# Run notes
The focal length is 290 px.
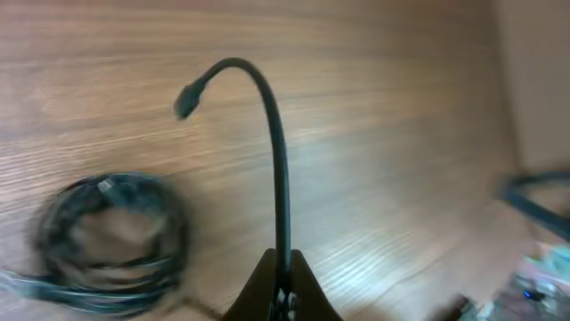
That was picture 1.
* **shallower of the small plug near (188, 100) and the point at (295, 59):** The small plug near (188, 100)
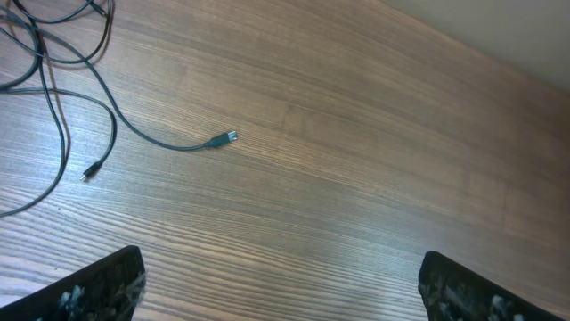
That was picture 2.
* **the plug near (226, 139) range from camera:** 41.6 centimetres
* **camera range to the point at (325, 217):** 44.6 centimetres
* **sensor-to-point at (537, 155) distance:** 63.2 centimetres
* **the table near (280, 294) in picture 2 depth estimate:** 40.4 centimetres
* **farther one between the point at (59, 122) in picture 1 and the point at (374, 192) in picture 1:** The point at (374, 192) in picture 1
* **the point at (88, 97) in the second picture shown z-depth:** 37.6 centimetres
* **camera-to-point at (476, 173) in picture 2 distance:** 56.4 centimetres
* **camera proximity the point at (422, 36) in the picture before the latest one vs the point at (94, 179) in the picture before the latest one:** The point at (94, 179) in the picture before the latest one
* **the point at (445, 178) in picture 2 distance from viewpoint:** 53.6 centimetres
